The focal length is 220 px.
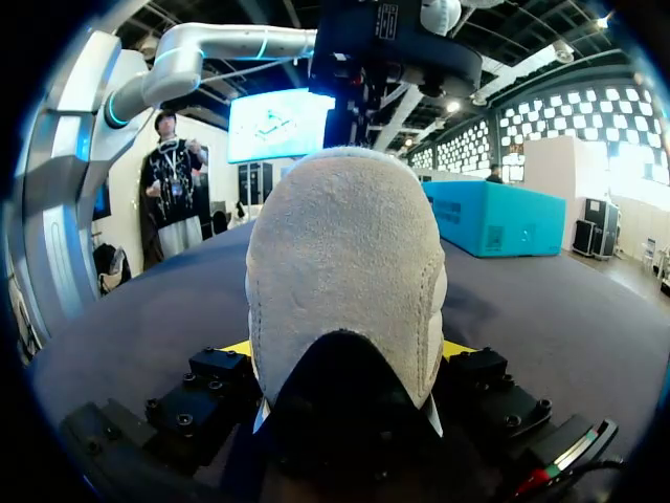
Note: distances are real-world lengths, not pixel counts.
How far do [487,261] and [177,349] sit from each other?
44.9 cm

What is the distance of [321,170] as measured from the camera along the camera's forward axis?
6.8 centimetres

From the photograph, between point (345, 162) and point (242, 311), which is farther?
point (242, 311)

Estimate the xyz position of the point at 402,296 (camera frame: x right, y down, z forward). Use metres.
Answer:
(0.016, 0.012, 0.065)

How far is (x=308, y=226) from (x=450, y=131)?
7599 millimetres

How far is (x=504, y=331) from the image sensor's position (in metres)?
0.16

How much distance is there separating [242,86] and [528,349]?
5349 mm

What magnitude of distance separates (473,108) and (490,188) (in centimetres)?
638.1

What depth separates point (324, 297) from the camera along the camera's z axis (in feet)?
0.21

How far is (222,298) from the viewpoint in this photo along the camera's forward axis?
8.83 inches

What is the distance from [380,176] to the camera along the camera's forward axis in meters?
0.07

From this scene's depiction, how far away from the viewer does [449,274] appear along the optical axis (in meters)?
0.29

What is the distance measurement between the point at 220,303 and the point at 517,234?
1.665 feet

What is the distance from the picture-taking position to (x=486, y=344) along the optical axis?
0.478 ft

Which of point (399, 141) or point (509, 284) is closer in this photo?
point (509, 284)

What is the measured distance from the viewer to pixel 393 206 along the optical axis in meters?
0.07

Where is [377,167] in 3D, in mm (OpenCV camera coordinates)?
(9, -30, 69)

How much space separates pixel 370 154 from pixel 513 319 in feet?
0.69

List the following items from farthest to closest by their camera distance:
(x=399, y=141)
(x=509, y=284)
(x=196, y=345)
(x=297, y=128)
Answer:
(x=399, y=141) → (x=297, y=128) → (x=509, y=284) → (x=196, y=345)

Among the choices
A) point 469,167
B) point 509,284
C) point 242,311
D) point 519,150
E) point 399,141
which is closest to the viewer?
point 242,311

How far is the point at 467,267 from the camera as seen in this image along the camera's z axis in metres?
0.32

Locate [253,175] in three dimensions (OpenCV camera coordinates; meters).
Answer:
(-2.112, -1.809, 4.299)
